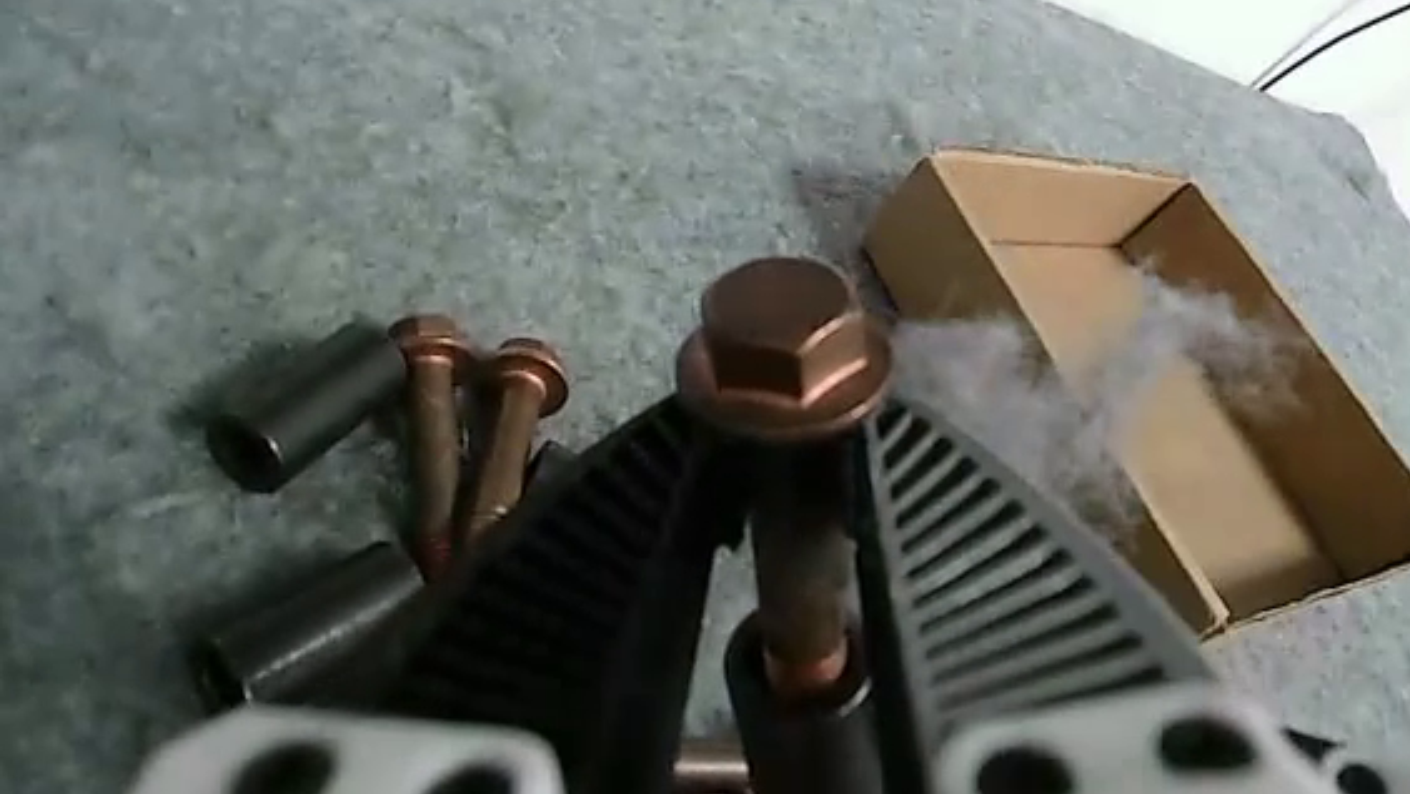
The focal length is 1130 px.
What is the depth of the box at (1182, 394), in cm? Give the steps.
Actual span ~ 19.6 cm
Edge pixels: (958, 152), (1356, 582)
Span in pixels = sqrt((1356 - 958)**2 + (582 - 152)**2) = 586 px
Distance = focal length * actual span / span in pixels = 1130 * 19.6 / 586 = 37.8 cm
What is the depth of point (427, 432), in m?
0.22
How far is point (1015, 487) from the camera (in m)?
0.11
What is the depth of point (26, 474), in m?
0.18
